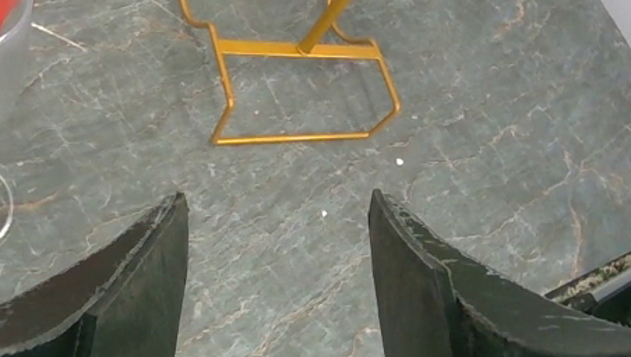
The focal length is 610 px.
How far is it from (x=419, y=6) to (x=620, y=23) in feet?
1.197

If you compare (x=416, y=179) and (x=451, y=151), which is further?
(x=451, y=151)

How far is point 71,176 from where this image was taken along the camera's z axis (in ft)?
1.294

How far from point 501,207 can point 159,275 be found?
0.503 metres

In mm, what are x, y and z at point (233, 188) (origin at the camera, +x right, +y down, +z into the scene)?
(-61, 7, 448)

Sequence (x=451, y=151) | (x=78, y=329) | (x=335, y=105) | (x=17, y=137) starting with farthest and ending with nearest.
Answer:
(x=451, y=151)
(x=335, y=105)
(x=17, y=137)
(x=78, y=329)

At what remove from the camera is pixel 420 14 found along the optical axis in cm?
63.2

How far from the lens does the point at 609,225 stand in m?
0.637

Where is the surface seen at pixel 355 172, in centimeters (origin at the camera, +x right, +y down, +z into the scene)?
(3.2, -0.6, 50.8)

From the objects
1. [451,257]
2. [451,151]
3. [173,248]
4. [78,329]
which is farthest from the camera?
[451,151]

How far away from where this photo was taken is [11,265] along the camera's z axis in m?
0.357

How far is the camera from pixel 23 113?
395 millimetres

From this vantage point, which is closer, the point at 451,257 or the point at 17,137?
the point at 451,257

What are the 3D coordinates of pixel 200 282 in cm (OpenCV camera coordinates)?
(-7.8, 6.9, 40.8)

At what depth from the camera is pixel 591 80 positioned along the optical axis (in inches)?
28.80

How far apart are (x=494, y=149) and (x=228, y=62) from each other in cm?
27.9

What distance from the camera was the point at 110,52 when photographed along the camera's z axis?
0.443 meters

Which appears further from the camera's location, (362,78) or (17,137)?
(362,78)

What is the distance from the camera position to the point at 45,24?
426mm

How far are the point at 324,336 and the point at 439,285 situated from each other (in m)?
0.358

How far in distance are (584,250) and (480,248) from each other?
0.432 feet

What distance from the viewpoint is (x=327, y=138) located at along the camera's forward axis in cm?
50.6

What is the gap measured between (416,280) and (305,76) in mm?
437
